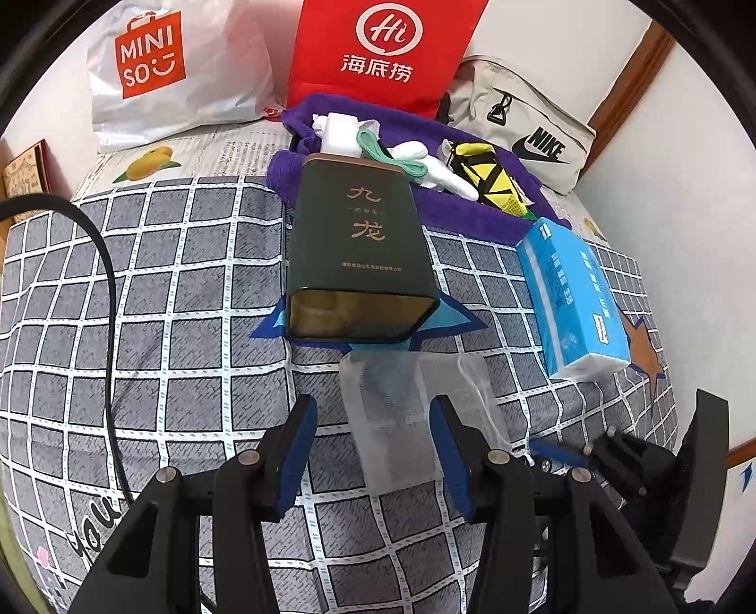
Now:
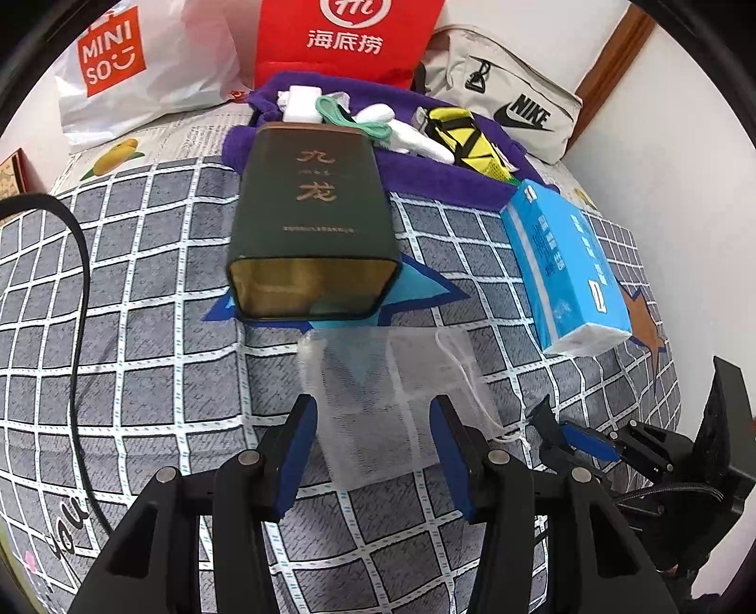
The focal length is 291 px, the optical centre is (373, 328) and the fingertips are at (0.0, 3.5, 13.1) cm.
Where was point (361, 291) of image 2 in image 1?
[397, 319]
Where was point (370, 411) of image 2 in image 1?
[401, 426]
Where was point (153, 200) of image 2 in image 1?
[195, 215]
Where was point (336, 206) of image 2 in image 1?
[385, 245]
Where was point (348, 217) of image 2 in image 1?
[397, 256]
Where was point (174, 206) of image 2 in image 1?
[217, 223]
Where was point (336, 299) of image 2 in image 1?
[374, 325]
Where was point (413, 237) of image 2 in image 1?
[440, 270]
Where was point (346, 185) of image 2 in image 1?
[392, 225]
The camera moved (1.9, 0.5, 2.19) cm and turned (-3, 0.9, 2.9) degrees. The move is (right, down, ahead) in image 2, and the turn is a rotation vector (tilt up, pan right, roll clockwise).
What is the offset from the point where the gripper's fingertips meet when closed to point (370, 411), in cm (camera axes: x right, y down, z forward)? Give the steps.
In image 1: (401, 426)
Lens distortion: too large to triangulate
Estimated depth ≈ 15.1 cm
Right of the camera = (x − centre x) × depth ÷ focal length = (370 − 373) × 15.1 ÷ 291 = -0.2 cm
Down from the camera = (y − centre y) × depth ÷ focal length = (411 − 328) × 15.1 ÷ 291 = 4.3 cm
Offset = (right, down, depth) − fingertips = (-0.2, 4.3, 15.1) − (0.0, 3.5, 13.1) = (-0.2, 0.8, 2.0) cm
Would closing now pinch that exact spot? no
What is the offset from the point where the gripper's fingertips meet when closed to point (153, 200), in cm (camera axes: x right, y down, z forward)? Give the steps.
In image 1: (195, 215)
Lens distortion: too large to triangulate
Estimated depth ≈ 15.9 cm
Right of the camera ≈ -16.8 cm
Down from the camera ≈ -9.8 cm
Offset = (right, down, depth) − fingertips = (-16.8, -9.8, 15.9) − (0.0, 3.5, 13.1) = (-16.8, -13.3, 2.8) cm
Would closing now pinch that exact spot? no
